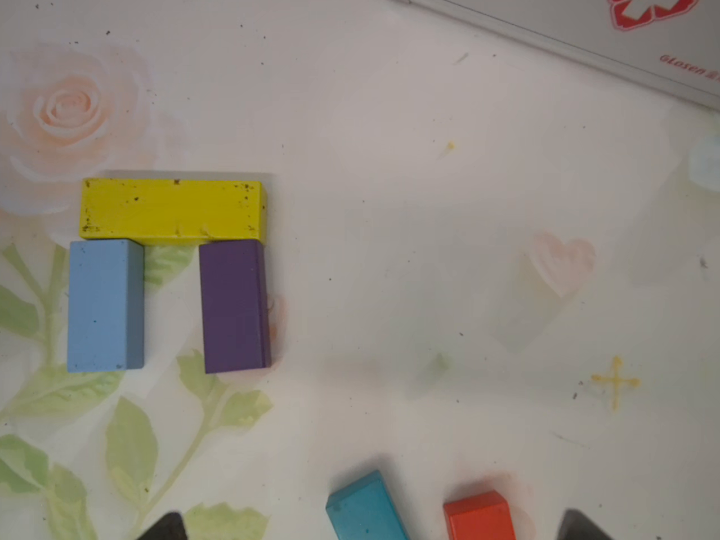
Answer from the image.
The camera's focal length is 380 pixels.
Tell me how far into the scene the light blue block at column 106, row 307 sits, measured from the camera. roughly 186 millimetres
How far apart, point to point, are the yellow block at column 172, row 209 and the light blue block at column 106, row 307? roughly 54 millimetres
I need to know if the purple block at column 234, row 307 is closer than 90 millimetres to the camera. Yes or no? no
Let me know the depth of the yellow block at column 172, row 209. roughly 195 millimetres
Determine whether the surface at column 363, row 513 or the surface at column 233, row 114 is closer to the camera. the surface at column 363, row 513
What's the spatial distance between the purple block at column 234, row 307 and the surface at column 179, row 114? roughly 108 millimetres
